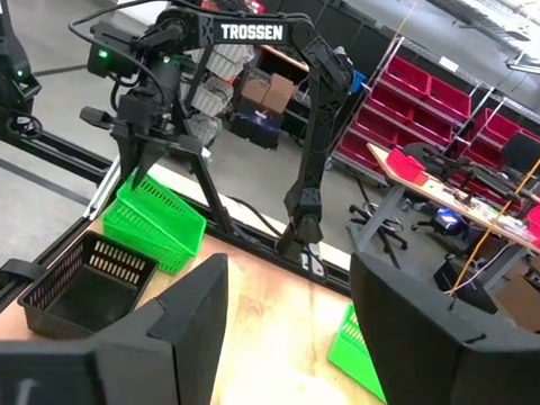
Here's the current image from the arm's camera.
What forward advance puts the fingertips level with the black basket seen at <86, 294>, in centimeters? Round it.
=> The along-axis distance from the fingertips to the black basket seen at <86, 294> works out to 31 cm.
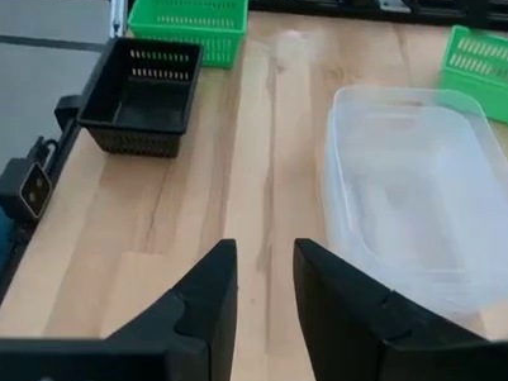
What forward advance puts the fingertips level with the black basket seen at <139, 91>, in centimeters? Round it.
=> The along-axis distance from the fingertips to the black basket seen at <139, 91> works out to 43 cm.
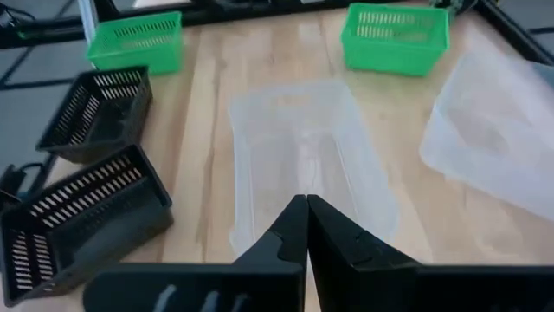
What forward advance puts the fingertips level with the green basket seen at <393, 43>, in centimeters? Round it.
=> The along-axis distance from the fingertips to the green basket seen at <393, 43> works out to 33 cm.
